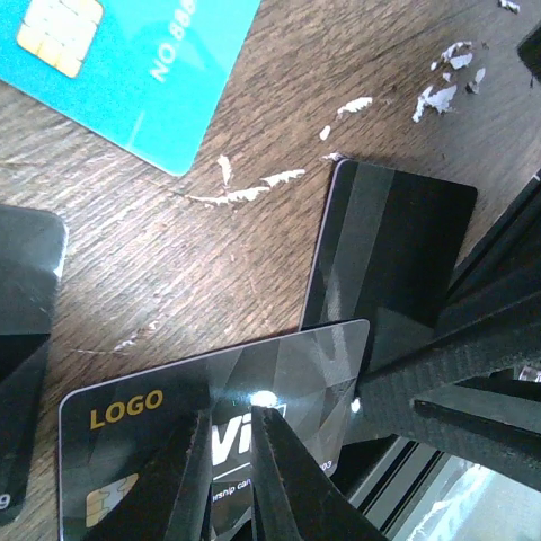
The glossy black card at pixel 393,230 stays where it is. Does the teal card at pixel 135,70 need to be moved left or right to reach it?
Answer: right
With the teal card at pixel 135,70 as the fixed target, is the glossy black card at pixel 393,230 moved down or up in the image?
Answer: up
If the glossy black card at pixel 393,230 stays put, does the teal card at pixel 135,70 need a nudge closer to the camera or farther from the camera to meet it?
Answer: farther
